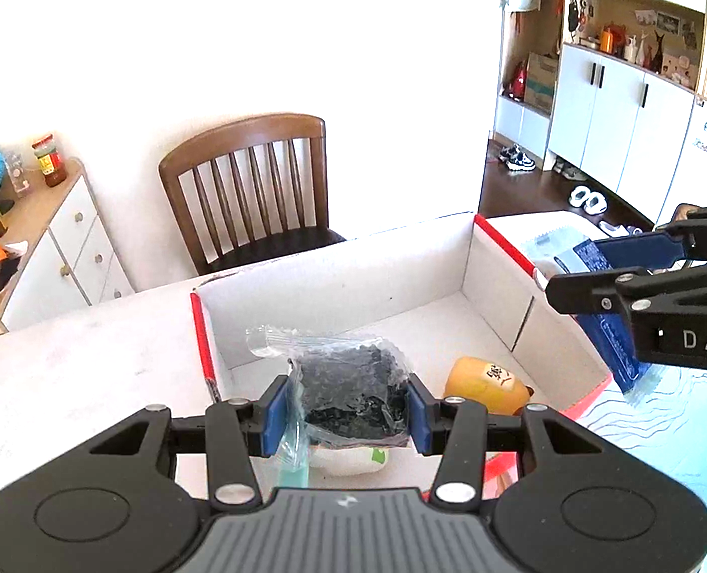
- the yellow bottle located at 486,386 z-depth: 28.4 cm
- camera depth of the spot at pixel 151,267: 109.7 cm
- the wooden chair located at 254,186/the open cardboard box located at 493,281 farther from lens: the wooden chair
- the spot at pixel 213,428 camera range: 8.3 cm
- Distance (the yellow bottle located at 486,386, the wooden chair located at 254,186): 89.6 cm
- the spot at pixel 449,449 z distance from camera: 7.4 cm
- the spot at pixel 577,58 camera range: 171.3 cm
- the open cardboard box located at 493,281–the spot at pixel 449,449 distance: 31.3 cm
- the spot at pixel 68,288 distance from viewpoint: 65.5 cm
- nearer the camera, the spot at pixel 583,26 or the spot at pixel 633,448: the spot at pixel 633,448
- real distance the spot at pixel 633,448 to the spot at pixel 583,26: 266.2 cm
